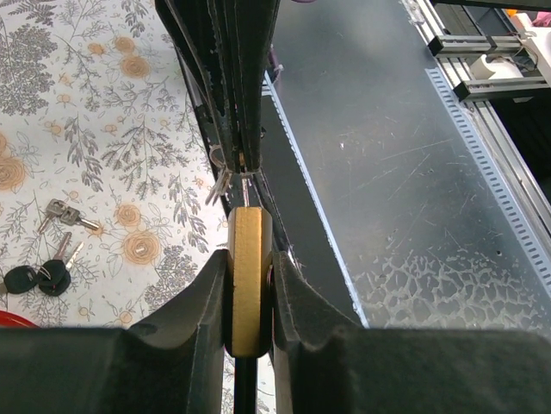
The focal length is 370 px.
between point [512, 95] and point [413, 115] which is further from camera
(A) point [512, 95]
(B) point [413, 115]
(A) point [512, 95]
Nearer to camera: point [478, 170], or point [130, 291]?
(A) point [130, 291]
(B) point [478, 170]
(A) point [130, 291]
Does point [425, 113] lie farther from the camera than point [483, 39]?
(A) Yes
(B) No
(B) No
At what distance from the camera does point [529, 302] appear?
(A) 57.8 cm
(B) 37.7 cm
(A) 57.8 cm
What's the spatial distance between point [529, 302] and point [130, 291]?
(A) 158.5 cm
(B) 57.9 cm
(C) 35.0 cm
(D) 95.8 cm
(B) 57.9 cm
